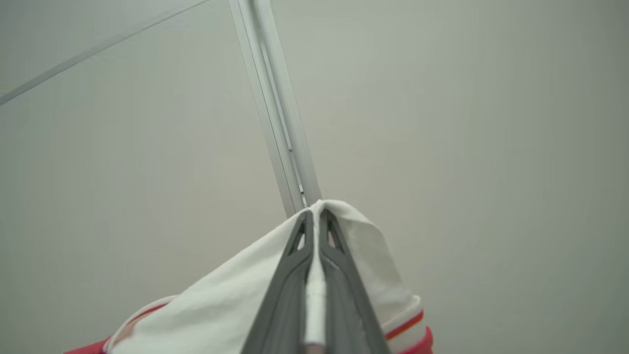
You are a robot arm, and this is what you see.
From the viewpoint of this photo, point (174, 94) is 52.6 cm away.
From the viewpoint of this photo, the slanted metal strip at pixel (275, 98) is 49.5 cm away.
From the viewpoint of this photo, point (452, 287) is 42.7 cm away.
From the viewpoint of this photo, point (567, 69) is 37.7 cm away.
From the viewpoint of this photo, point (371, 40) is 45.0 cm away.
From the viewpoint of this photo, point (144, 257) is 55.6 cm away.
